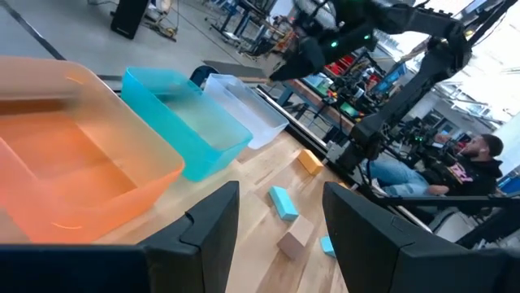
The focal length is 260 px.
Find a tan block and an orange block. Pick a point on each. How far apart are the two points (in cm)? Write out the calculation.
Tan block: pixel (293, 241), depth: about 35.1 cm
Orange block: pixel (307, 159), depth: about 64.5 cm
Offset across the image: about 12.0 cm
Depth offset = 64.5 - 35.1 = 29.4 cm
Distance = sqrt(offset across the image^2 + depth offset^2) = sqrt(12.0^2 + 29.4^2) = 31.8 cm
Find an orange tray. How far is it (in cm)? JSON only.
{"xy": [91, 167], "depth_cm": 28.3}
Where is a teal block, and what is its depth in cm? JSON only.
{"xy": [286, 208], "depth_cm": 42.3}
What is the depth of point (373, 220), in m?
0.072
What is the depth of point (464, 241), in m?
0.675
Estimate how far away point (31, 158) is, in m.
0.251
